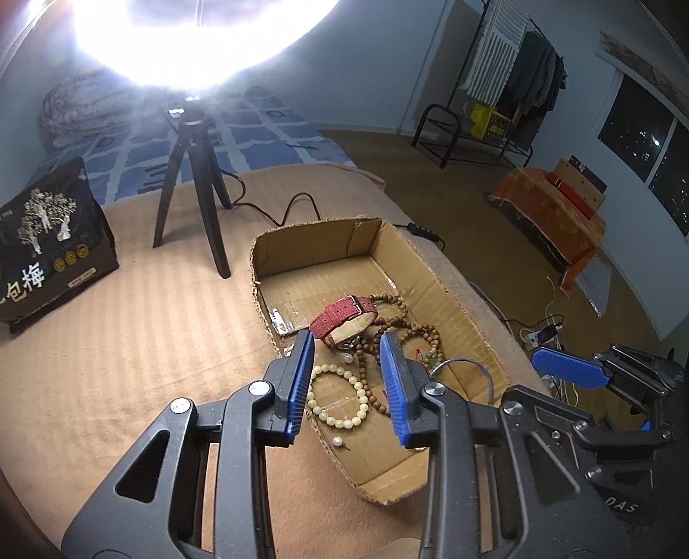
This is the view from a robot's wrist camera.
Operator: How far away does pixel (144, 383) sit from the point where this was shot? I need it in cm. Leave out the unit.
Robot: 18.1
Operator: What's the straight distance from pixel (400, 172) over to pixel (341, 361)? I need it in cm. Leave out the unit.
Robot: 134.2
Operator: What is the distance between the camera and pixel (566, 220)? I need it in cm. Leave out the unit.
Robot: 103.1
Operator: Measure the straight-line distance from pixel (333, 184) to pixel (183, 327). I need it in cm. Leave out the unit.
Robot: 35.4
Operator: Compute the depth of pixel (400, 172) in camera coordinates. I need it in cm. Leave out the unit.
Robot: 138.6
